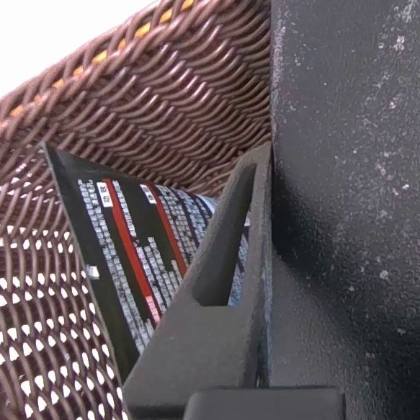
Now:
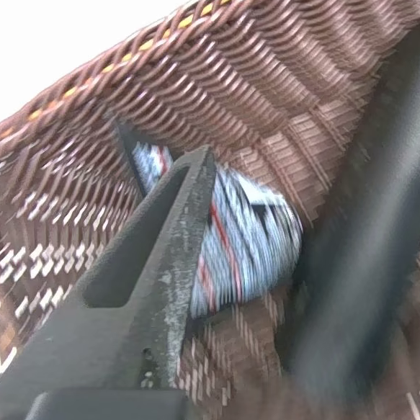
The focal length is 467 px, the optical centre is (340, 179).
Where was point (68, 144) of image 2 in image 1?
[21, 165]
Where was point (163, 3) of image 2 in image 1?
[136, 5]
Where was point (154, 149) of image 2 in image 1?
[104, 178]
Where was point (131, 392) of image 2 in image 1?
on the gripper
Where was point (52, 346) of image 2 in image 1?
on the gripper
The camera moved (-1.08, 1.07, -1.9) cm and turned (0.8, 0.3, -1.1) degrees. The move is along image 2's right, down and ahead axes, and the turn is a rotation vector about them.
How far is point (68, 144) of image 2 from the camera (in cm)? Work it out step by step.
Same point in image 1: (21, 165)
Lens distortion: too large to triangulate
Estimated depth ≈ 22.4 cm
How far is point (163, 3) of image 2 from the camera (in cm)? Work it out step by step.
Same point in image 1: (136, 5)
Lens distortion: small
With the camera's turn undone = (136, 5) rotated by (-0.8, -0.3, 1.1) degrees = (137, 8)
Shift in x = 137 − 163 = -26 px
Pixels from centre = 137 − 340 = -203 px
Depth = (focal length × move right − pixels from centre × move ahead) / shift = (467 × (-1.08) − (-203) × (-1.9)) / (-26) = (-504.36 − 385.7) / (-26) = -890.06 / (-26) = 34.2 cm
